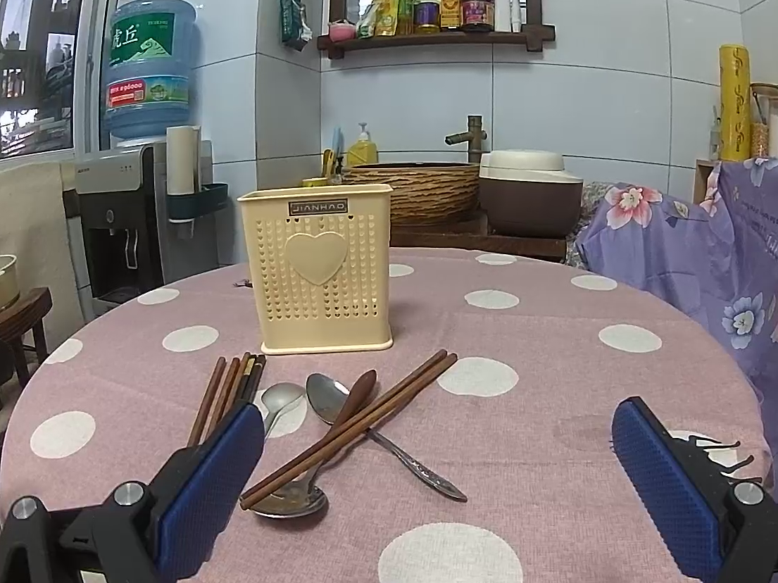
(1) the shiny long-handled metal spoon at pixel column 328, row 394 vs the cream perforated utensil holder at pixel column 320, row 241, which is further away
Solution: I'd go with the cream perforated utensil holder.
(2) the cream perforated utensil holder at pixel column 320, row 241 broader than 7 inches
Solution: No
